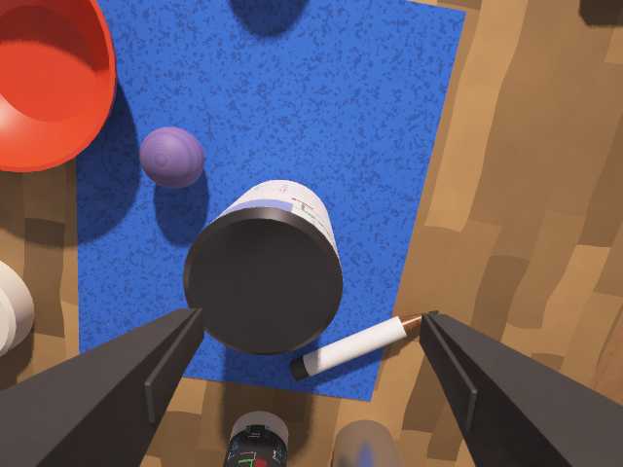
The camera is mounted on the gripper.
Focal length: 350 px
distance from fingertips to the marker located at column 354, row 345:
6.8 in
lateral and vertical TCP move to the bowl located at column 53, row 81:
6.8 in to the left, then 3.9 in up
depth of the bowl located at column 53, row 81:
9.1 in
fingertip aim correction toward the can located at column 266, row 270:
0.8 in to the left, then 0.1 in up
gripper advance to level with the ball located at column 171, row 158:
4.4 in
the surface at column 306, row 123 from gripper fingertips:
6.6 in
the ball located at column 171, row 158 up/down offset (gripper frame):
2.0 in up
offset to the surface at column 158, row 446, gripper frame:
5.6 in to the left, then 8.2 in down, then 6.2 in forward
